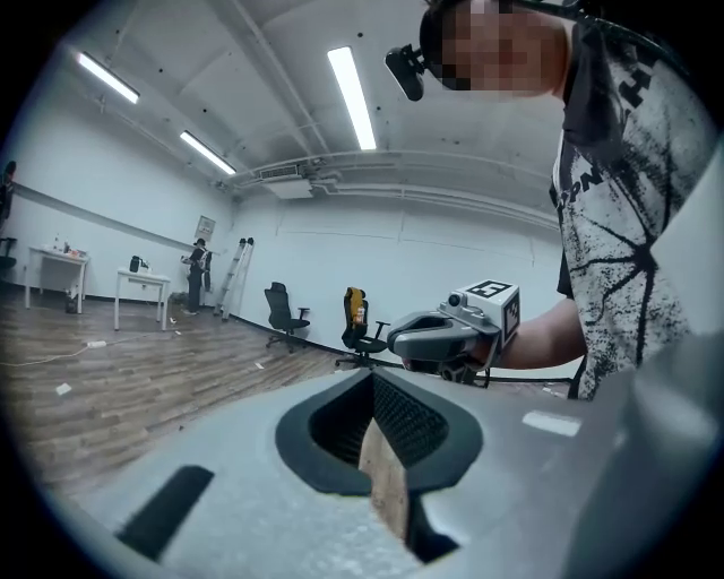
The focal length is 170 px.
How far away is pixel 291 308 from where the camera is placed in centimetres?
321.7

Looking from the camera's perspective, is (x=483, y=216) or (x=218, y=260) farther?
(x=218, y=260)

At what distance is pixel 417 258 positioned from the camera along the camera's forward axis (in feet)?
9.172

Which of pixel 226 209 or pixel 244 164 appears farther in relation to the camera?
pixel 226 209

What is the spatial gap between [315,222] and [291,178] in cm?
96.8

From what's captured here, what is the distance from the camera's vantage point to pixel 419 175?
8.326 ft

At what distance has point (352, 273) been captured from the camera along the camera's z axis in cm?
301.4

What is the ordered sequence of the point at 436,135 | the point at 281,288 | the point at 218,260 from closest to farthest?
the point at 436,135
the point at 281,288
the point at 218,260

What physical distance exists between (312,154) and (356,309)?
9.265ft

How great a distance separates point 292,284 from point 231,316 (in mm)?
2006

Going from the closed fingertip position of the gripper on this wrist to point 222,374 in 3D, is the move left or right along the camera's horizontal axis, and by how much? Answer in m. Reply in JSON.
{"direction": "left", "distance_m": 1.585}

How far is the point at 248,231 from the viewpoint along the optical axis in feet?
12.103

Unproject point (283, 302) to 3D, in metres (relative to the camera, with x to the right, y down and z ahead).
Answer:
(-1.609, 0.285, 3.040)

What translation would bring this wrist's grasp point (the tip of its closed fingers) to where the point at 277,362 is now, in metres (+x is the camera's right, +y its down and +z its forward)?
(-1.267, 0.993, 1.996)

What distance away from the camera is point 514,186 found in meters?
2.186

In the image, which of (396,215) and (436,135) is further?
(396,215)

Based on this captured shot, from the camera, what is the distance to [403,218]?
2908 mm

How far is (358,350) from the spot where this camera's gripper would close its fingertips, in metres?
2.462

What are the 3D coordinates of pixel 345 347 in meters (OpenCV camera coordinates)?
(-0.400, 1.074, 2.927)

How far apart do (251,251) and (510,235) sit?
5.457 meters

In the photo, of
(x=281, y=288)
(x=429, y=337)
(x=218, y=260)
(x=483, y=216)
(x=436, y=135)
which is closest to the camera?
(x=429, y=337)

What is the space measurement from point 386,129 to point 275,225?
2980 mm

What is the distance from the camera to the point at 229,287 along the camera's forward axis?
341.0 cm

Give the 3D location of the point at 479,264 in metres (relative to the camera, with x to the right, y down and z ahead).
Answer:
(1.863, -0.396, 2.565)

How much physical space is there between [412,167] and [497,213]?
164.4 centimetres

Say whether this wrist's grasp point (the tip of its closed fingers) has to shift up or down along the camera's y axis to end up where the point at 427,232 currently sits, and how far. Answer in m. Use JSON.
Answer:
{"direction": "up", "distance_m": 1.012}

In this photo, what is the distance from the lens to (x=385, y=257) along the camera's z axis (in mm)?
2917
